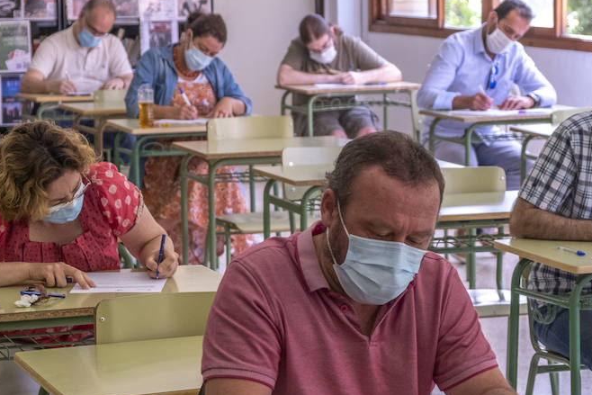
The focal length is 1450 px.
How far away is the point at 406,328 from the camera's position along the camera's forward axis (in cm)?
228

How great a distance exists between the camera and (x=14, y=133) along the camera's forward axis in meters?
3.55

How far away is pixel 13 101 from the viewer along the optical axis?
34.7 ft

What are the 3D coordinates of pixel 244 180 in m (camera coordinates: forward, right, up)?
(6.73, -0.24, 0.08)

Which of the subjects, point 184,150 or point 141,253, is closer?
point 141,253

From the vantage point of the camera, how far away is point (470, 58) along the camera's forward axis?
7677 millimetres

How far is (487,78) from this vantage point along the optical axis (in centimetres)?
771

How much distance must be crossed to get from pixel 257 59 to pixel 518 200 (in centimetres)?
776

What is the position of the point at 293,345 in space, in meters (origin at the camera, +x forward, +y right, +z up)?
(2.23, 0.00, -0.23)

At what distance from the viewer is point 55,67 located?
353 inches

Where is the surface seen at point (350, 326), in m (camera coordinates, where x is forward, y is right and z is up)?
(2.25, 0.08, -0.20)

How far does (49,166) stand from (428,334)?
146 cm

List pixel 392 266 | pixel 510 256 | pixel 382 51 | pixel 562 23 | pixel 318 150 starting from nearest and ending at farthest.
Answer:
1. pixel 392 266
2. pixel 318 150
3. pixel 510 256
4. pixel 562 23
5. pixel 382 51

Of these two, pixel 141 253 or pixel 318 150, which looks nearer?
pixel 141 253

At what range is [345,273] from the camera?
7.24 feet

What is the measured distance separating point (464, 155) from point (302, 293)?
5.08 metres

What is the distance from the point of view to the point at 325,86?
8.48m

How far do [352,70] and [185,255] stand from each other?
291 centimetres

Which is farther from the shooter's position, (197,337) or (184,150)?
(184,150)

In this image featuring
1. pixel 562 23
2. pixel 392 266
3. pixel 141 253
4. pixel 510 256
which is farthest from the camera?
pixel 562 23

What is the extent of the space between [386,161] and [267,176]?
3.35m

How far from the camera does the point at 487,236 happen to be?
15.7 ft

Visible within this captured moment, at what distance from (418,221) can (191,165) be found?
15.6 feet
